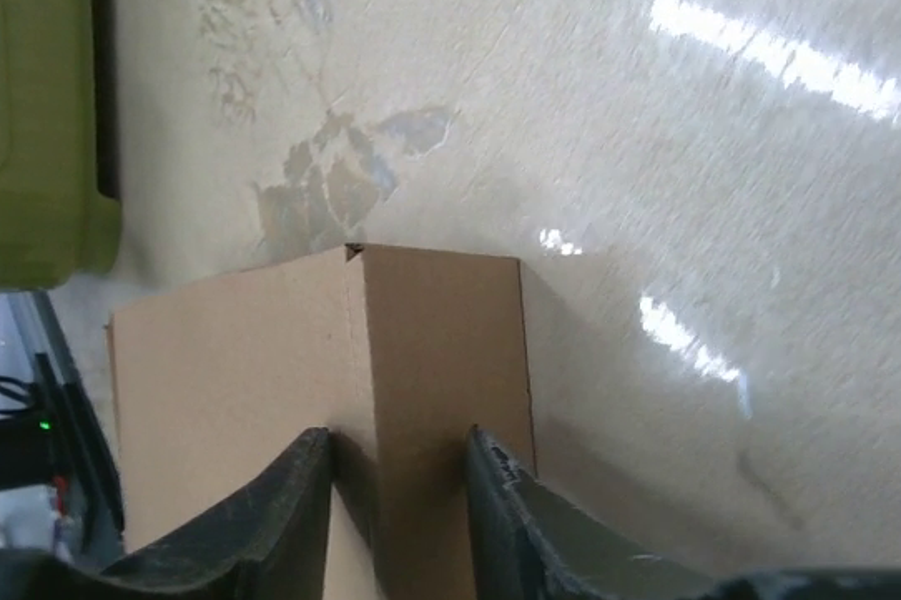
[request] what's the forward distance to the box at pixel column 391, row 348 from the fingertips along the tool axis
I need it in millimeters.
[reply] 5 millimeters.
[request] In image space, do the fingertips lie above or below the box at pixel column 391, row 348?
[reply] Below.
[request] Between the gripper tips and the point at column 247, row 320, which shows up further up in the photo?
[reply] The point at column 247, row 320.
